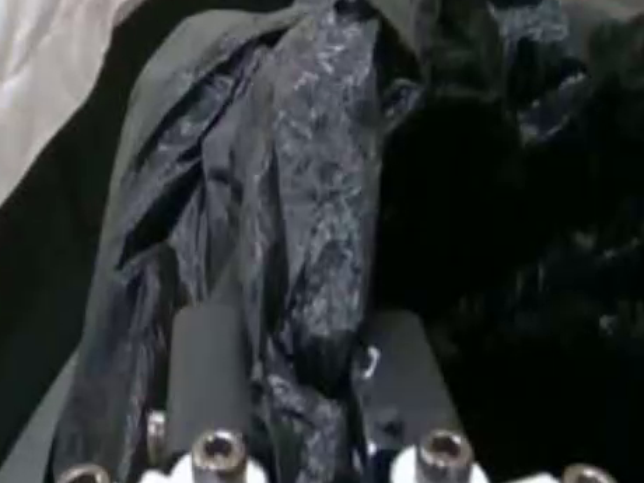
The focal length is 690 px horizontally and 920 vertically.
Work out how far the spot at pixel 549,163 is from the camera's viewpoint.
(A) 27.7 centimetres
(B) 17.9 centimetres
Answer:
B
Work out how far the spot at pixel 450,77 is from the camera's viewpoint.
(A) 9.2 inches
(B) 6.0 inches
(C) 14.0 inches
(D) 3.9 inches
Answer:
B
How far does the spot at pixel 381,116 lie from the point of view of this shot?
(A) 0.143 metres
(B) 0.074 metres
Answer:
A
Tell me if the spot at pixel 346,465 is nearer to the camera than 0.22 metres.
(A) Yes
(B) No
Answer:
A
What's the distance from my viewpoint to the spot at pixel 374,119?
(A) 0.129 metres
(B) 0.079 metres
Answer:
A
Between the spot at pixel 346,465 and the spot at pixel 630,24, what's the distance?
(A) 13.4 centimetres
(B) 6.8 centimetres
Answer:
A
